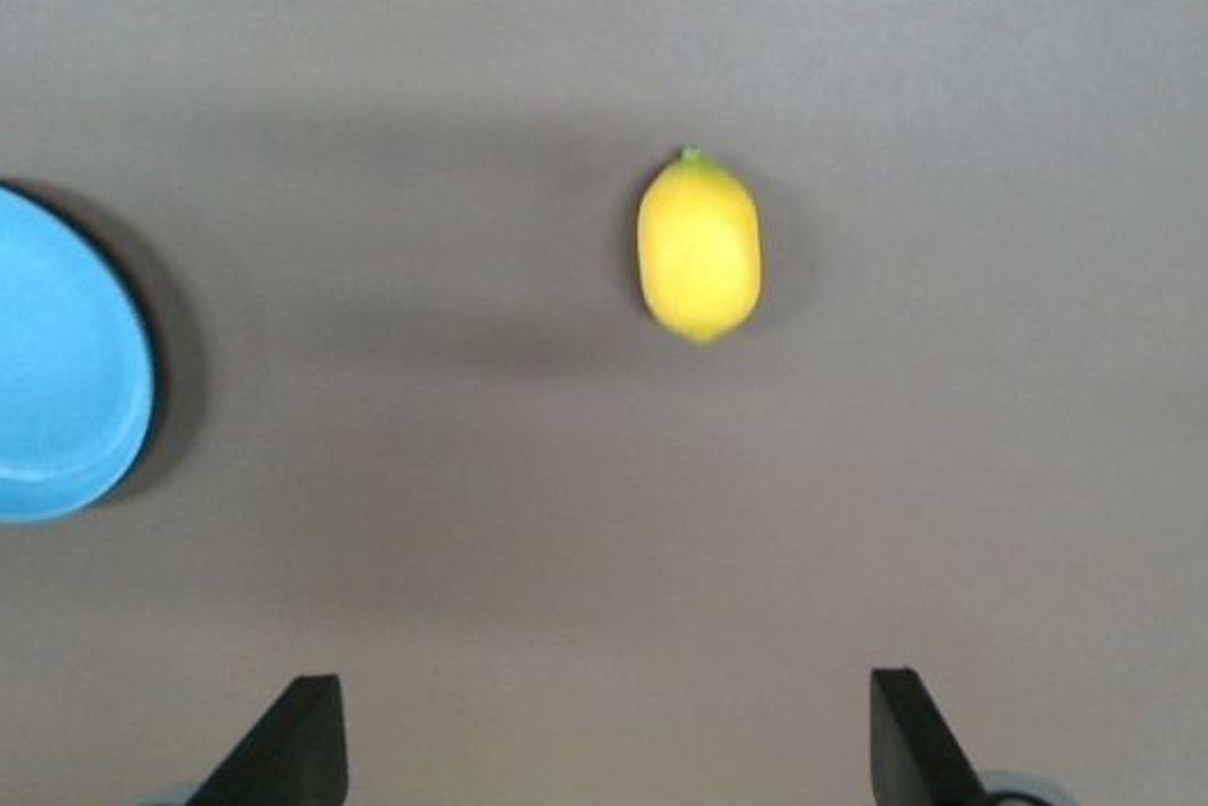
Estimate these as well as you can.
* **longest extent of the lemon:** 9 cm
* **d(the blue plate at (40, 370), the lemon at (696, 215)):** 38 cm
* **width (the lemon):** 6 cm
